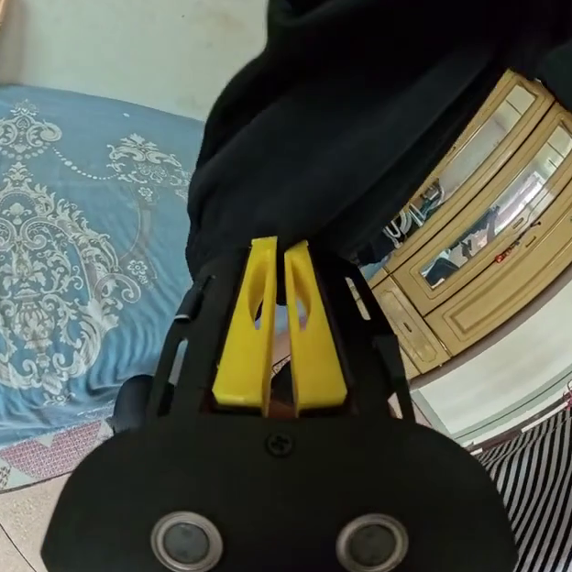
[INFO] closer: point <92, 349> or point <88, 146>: point <92, 349>
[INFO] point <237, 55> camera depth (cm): 89.5
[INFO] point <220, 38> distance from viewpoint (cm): 76.8
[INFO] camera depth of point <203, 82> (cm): 93.5
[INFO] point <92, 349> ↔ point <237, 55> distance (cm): 132.3
